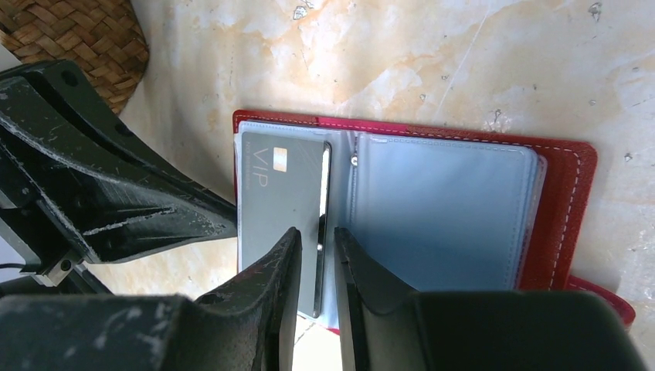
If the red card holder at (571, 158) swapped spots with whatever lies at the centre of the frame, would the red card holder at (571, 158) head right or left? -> Left.
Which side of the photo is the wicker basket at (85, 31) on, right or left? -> Left.
